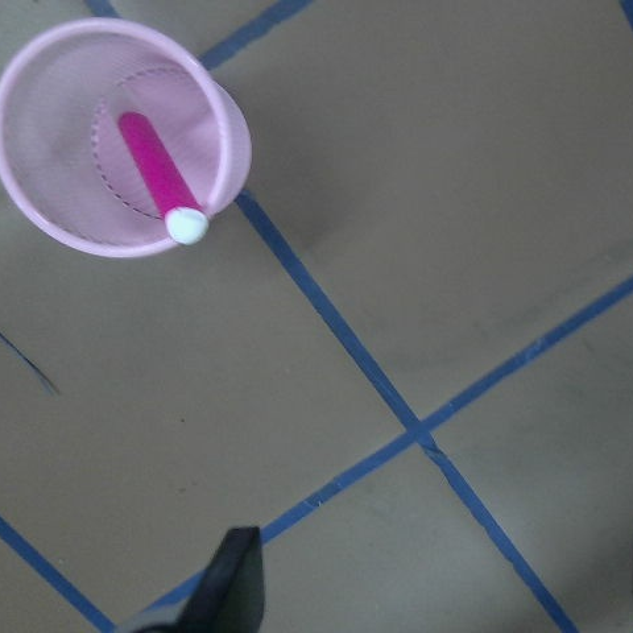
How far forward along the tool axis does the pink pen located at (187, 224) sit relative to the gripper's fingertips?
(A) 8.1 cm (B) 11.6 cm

A

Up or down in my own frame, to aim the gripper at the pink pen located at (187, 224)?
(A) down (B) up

B

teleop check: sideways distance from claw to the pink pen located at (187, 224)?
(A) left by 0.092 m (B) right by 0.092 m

A

